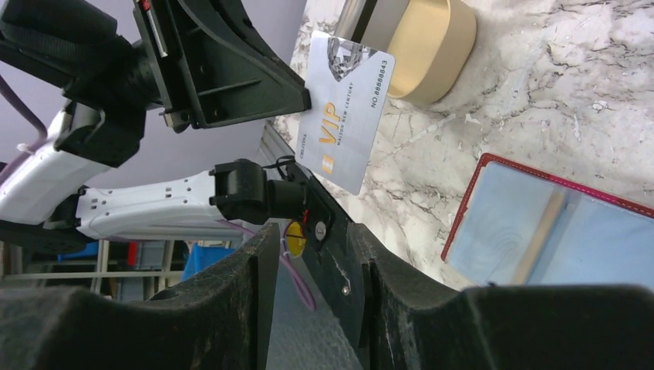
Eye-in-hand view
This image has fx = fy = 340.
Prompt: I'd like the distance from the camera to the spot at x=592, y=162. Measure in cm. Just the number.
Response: 21.6

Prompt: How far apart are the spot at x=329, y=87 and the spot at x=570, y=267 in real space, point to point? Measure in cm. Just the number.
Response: 19.0

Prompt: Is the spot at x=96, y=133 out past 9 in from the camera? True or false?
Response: true

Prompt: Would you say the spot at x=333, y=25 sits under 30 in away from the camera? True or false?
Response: true

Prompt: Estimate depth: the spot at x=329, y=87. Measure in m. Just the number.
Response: 0.189

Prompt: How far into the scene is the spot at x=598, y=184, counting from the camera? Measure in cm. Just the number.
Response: 21.2

